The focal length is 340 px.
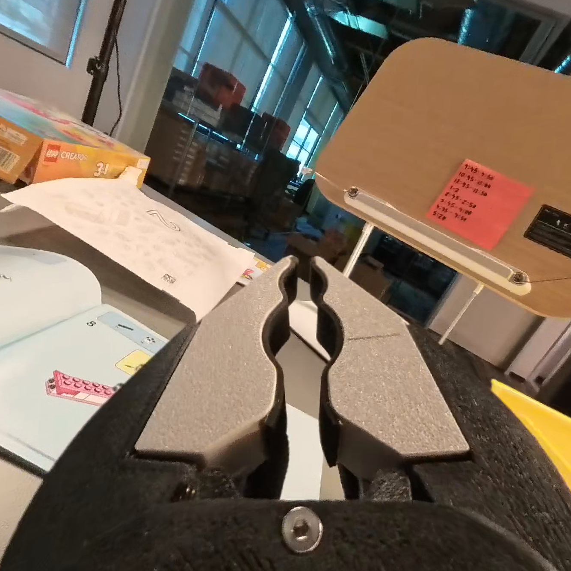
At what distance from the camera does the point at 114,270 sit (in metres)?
0.335

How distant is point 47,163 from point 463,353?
13.050 ft

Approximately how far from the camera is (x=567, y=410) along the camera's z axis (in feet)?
7.531

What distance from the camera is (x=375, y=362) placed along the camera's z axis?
0.082 metres

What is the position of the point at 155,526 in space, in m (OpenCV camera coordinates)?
(-0.019, 0.035, 0.051)

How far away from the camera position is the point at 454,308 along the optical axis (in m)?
3.772

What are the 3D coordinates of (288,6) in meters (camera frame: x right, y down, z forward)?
(0.067, -3.893, 4.872)

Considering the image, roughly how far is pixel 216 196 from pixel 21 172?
170.71 inches

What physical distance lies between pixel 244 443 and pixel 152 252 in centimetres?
30.8

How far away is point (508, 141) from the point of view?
0.357 meters

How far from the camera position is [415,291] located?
4.238m

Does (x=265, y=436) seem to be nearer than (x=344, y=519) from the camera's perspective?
No

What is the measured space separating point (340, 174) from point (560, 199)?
0.232m

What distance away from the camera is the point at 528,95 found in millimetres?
359

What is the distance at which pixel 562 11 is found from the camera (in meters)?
2.056

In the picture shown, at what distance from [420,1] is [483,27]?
2.174 ft

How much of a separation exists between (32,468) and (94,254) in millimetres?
235

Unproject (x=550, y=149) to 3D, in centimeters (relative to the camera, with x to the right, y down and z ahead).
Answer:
(27.5, -14.0, 34.1)

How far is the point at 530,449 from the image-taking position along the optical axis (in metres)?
0.061
